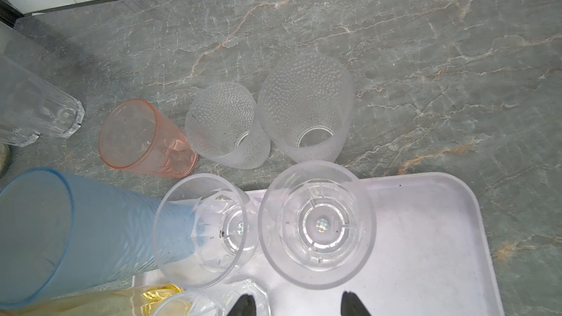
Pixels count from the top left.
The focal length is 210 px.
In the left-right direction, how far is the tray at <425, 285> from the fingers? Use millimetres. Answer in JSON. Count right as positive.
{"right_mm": 125}

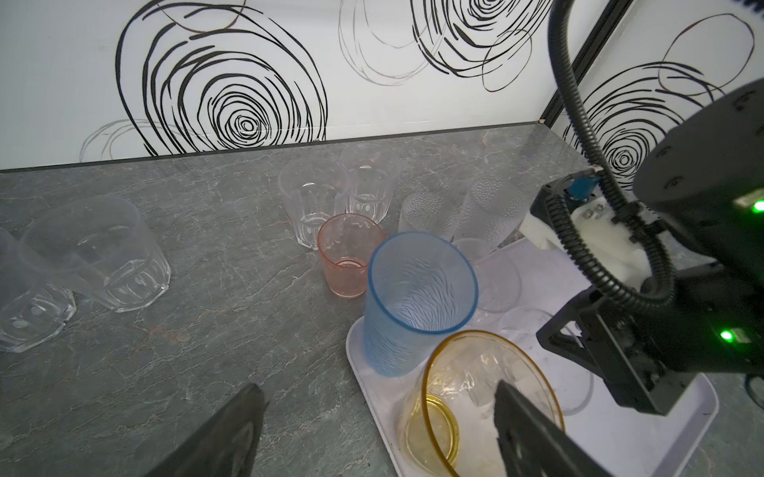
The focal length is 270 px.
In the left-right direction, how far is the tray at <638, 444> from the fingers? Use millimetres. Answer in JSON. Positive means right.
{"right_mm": 275}

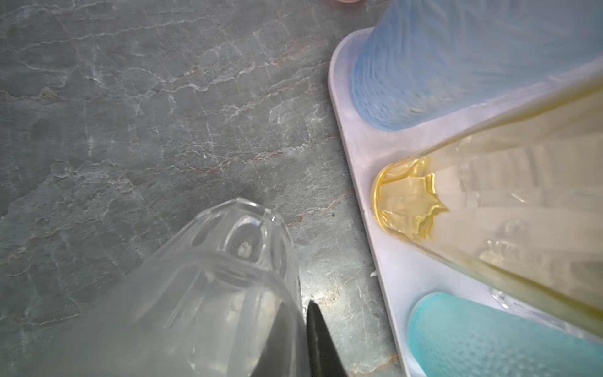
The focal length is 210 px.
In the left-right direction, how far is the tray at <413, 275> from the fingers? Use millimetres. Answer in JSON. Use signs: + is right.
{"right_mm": 94}

